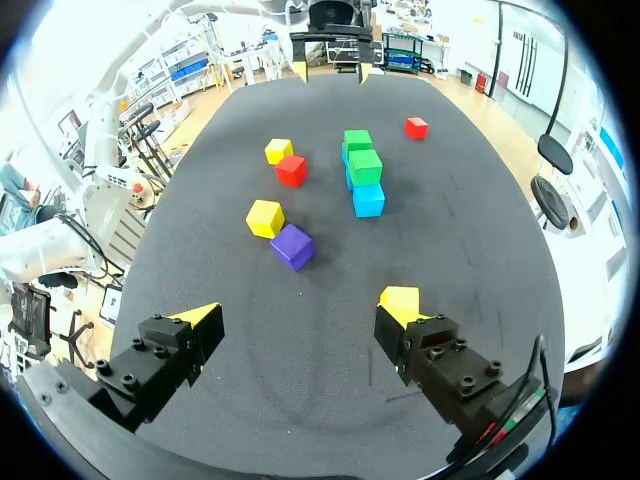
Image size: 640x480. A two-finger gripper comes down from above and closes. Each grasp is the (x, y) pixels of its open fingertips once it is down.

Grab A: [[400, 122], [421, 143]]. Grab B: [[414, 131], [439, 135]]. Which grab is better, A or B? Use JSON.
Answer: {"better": "A", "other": "finger_hits_object"}

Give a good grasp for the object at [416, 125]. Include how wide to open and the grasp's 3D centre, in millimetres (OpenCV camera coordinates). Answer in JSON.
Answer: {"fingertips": [[402, 130], [428, 134]], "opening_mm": 54, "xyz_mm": [199, -182, 315]}

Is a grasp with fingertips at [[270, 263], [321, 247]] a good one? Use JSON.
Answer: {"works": true}

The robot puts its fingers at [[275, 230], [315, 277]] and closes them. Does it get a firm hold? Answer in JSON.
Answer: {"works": false, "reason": "blocked"}

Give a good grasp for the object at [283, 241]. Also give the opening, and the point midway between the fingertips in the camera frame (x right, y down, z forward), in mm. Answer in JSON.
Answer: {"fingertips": [[260, 254], [330, 249]], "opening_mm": 75, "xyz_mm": [-12, 21, 219]}

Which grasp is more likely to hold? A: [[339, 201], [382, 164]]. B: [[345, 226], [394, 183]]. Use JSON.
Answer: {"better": "A", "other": "slips"}

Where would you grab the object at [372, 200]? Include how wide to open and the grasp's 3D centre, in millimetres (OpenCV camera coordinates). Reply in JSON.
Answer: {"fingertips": [[342, 186], [387, 183]], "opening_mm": 53, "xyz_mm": [67, -54, 229]}

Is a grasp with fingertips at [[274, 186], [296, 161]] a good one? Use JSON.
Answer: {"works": true}

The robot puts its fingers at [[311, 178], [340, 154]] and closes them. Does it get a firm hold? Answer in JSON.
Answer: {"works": false, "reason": "finger_hits_object"}

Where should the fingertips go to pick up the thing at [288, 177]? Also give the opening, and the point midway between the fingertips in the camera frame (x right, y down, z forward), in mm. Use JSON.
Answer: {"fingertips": [[270, 171], [315, 182]], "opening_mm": 72, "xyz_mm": [-19, -76, 281]}

